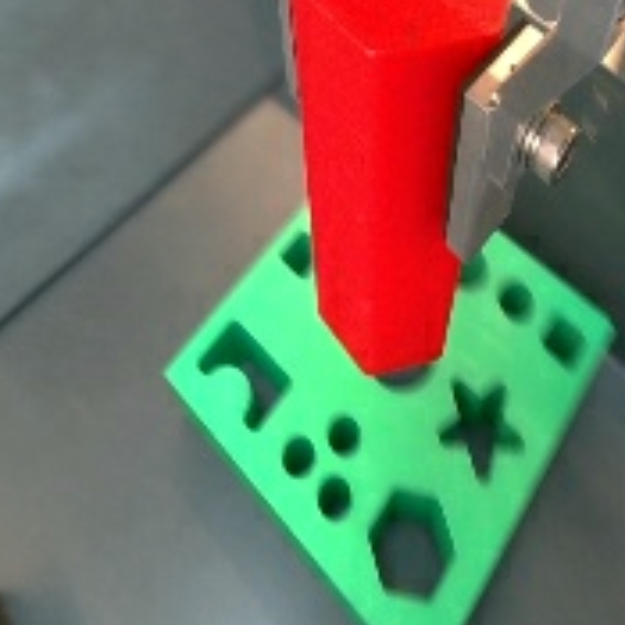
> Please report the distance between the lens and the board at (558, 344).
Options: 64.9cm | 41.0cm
41.0cm
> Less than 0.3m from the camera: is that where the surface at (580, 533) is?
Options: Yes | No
No
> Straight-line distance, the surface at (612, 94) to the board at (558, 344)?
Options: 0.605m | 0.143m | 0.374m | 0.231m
0.143m
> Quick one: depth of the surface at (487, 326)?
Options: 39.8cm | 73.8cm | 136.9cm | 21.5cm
39.8cm
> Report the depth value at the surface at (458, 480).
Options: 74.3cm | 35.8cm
35.8cm
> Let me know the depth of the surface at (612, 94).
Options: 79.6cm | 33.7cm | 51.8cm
33.7cm
